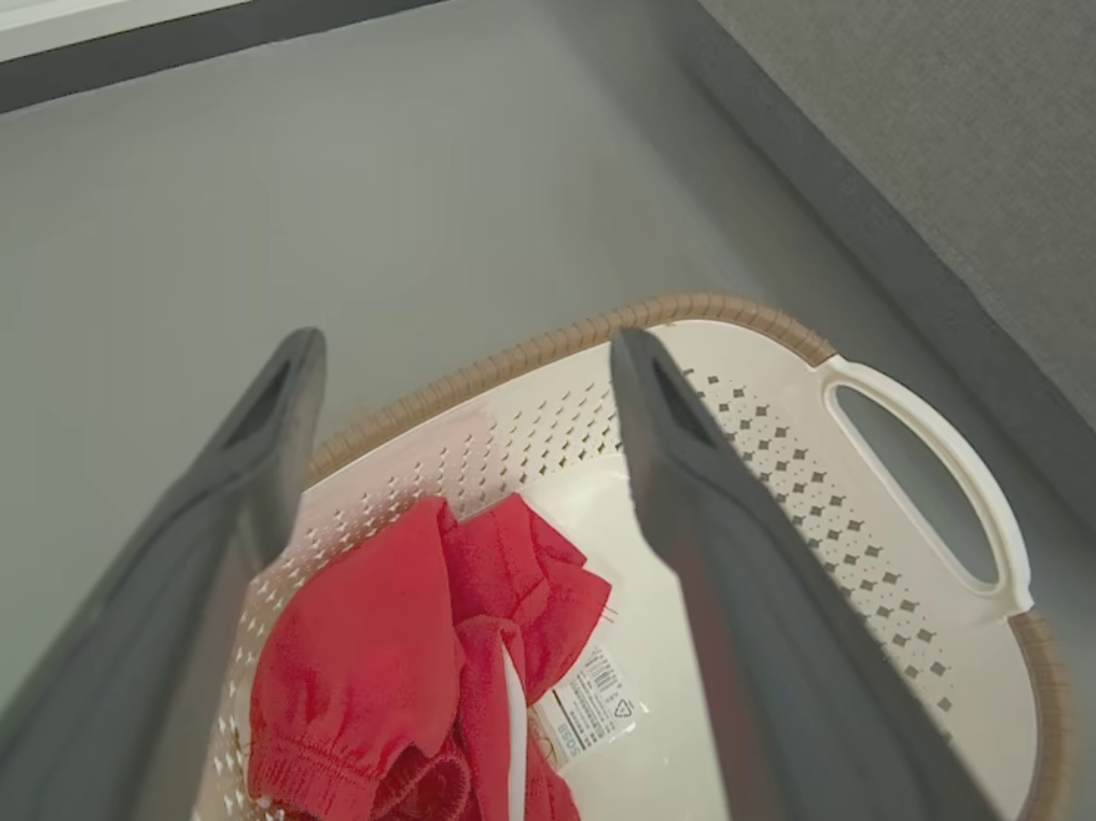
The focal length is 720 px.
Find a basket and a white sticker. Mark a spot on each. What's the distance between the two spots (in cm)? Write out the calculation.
Basket: pixel (503, 431), depth ≈ 33.3 cm
White sticker: pixel (589, 711), depth ≈ 35.2 cm
Offset in the image plane ≈ 14.9 cm
Depth offset = 35.2 - 33.3 = 1.9 cm
Straight-line distance = sqrt(offset in the image plane^2 + depth offset^2) = sqrt(14.9^2 + 1.9^2) = 15.0 cm
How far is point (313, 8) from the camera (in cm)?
53.6
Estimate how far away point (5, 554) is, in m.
0.377
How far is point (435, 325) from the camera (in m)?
0.469
